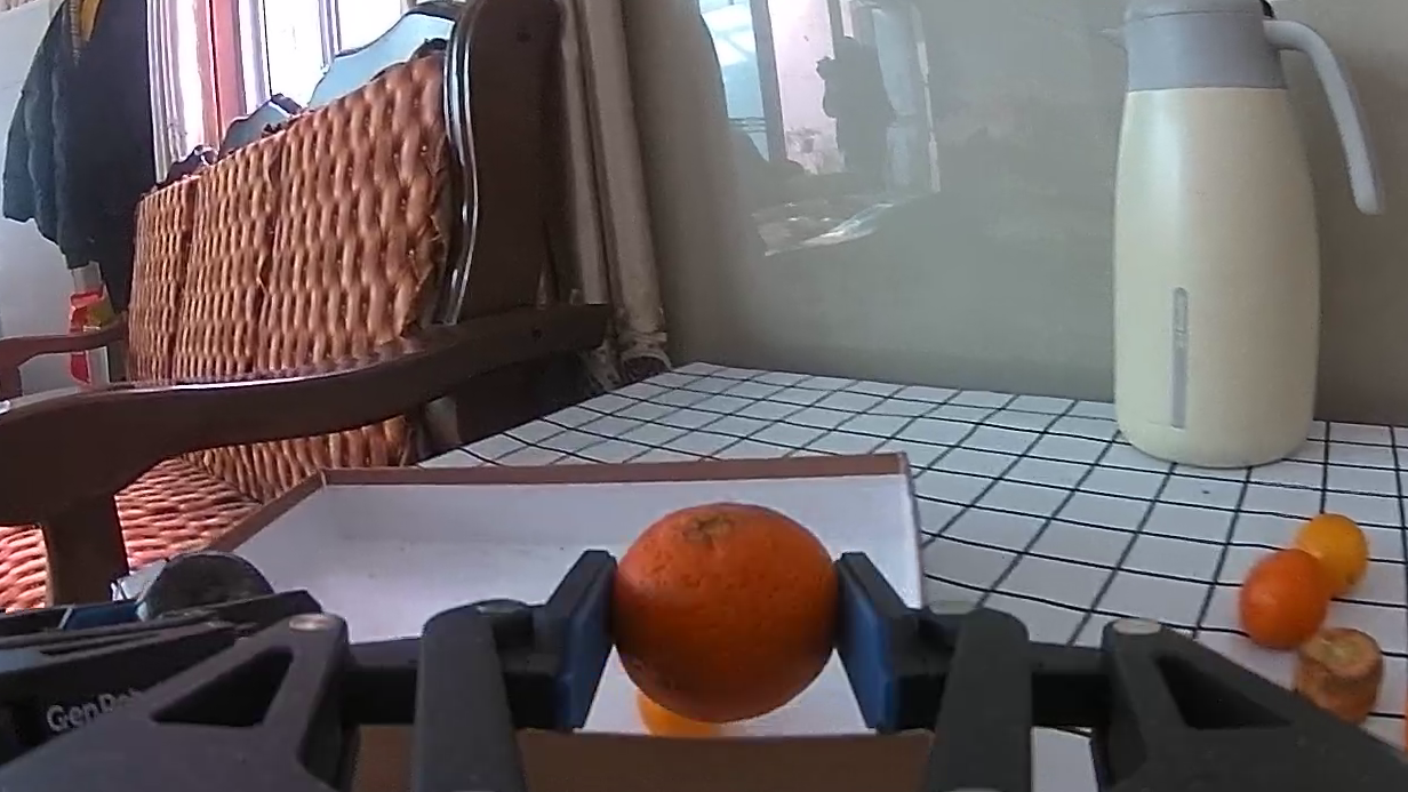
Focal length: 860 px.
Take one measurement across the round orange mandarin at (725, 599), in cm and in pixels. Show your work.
True size ≈ 3.4 cm
Edge pixels: (725, 503), (725, 724)
Apparent size = 724 − 503 = 221 px
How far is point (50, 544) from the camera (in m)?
0.45
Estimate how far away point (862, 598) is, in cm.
11.4
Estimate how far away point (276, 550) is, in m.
0.40
